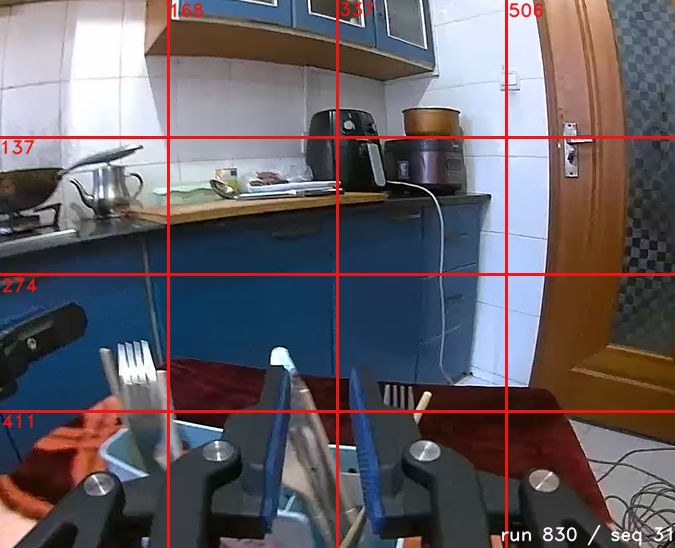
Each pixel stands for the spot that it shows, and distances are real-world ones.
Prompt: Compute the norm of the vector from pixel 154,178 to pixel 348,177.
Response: 24.3 inches

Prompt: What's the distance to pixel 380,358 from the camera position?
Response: 47.8 inches

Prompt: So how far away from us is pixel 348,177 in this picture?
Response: 48.5 inches

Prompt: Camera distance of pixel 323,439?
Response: 8.7 inches

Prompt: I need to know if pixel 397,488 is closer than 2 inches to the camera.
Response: no

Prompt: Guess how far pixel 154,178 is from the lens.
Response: 44.4 inches

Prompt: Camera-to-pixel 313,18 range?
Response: 41.4 inches

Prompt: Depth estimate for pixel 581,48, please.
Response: 37.4 inches

